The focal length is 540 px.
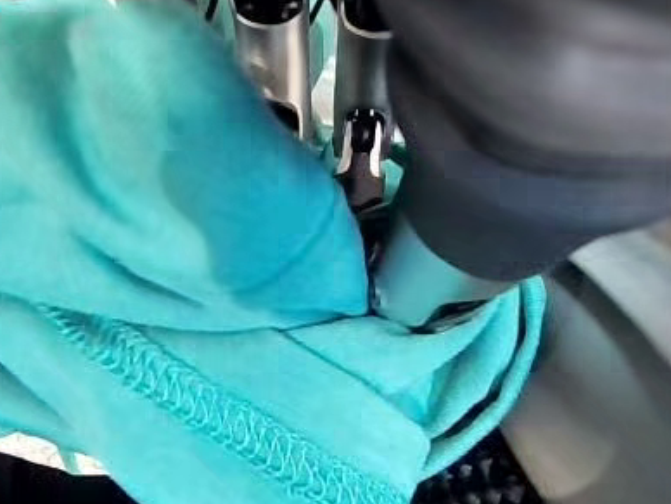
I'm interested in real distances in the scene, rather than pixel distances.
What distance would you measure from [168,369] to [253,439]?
0.019 meters

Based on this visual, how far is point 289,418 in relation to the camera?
9.4 centimetres

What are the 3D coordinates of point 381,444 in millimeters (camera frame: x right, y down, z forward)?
(9, 36, 100)

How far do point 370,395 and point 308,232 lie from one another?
0.036 metres

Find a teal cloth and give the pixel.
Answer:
(73, 271)

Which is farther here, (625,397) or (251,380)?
(625,397)

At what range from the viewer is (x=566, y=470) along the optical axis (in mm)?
140

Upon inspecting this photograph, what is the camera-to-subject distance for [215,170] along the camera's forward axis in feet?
0.257

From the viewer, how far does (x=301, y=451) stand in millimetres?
96

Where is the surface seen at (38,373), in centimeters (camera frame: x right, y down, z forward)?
(-5.2, 2.1, 9.5)

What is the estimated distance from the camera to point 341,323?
9.2 cm

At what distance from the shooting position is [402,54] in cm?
6.5

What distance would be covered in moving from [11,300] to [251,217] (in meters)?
0.043

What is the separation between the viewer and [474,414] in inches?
4.56

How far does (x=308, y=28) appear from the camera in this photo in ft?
0.370

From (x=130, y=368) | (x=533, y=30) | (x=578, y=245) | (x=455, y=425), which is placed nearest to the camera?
(x=533, y=30)

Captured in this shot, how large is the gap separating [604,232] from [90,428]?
0.090 metres

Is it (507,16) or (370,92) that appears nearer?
(507,16)
